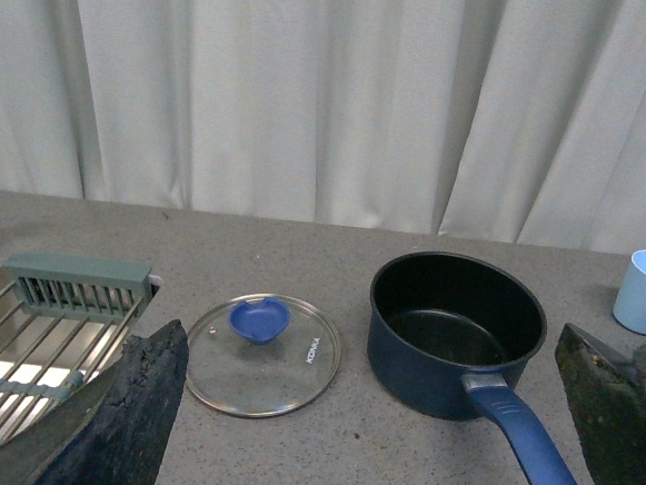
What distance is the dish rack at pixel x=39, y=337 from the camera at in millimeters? approximately 579mm
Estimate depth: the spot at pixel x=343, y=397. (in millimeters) approximately 433mm
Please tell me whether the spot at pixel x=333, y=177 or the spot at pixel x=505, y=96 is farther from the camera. the spot at pixel x=333, y=177
